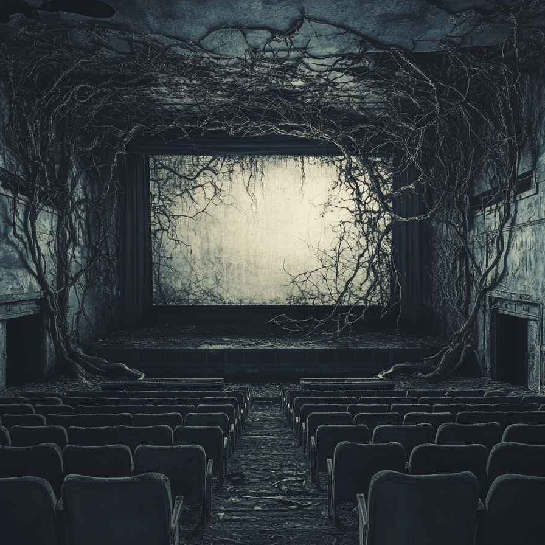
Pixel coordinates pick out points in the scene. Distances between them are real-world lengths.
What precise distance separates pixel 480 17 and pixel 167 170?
7.47 m

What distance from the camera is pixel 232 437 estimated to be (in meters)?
3.85

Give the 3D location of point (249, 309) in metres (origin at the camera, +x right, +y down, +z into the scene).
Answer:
(-0.61, 0.96, 10.85)

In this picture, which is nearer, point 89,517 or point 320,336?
point 89,517

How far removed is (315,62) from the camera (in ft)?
22.6

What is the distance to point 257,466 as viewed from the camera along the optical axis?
3.56 m

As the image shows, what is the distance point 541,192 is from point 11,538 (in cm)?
708

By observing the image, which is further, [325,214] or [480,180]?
[325,214]

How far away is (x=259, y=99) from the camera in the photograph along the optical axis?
8392 millimetres

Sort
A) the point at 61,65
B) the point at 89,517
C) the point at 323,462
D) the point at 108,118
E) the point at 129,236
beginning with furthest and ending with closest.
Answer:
the point at 129,236, the point at 108,118, the point at 61,65, the point at 323,462, the point at 89,517

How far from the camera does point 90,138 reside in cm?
908

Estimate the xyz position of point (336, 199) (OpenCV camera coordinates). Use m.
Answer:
(1.54, -1.77, 10.46)

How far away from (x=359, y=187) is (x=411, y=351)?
3843mm

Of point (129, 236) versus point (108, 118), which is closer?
point (108, 118)

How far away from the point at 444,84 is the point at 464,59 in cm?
45

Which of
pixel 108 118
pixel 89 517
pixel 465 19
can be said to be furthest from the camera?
pixel 108 118

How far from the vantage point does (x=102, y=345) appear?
28.0ft

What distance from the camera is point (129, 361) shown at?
824 cm

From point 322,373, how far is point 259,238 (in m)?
3.94

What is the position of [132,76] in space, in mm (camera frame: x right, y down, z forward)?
(-2389, -3337, 7285)

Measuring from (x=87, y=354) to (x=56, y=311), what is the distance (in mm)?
1143

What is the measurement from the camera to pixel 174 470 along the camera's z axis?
2.42m

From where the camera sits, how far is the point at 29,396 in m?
5.13
